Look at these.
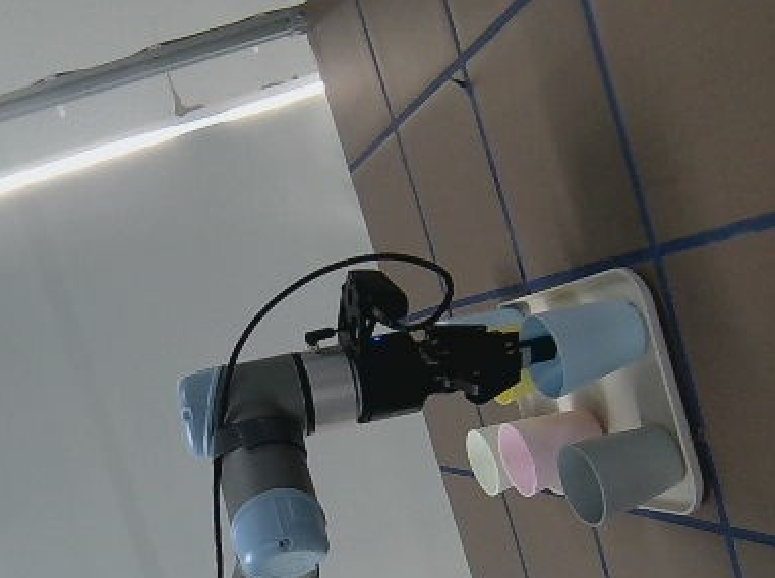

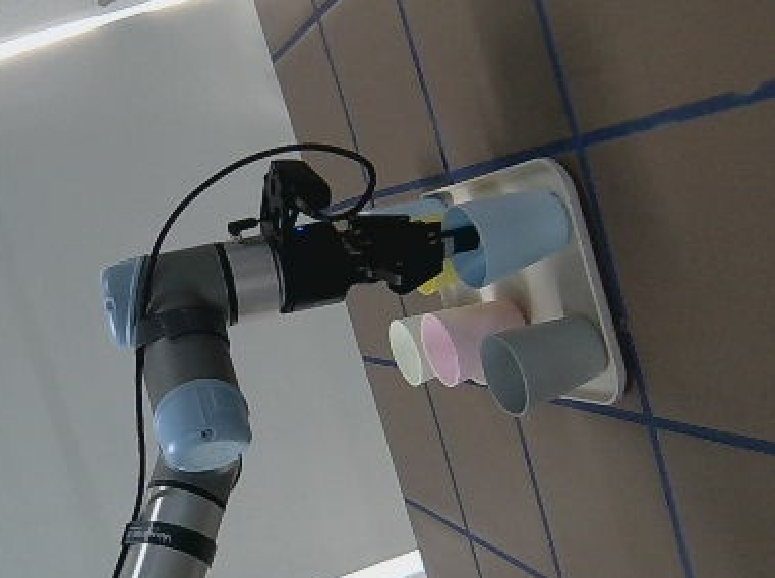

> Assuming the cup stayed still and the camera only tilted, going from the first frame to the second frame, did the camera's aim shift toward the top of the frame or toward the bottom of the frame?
toward the bottom of the frame
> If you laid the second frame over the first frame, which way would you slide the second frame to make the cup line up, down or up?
down
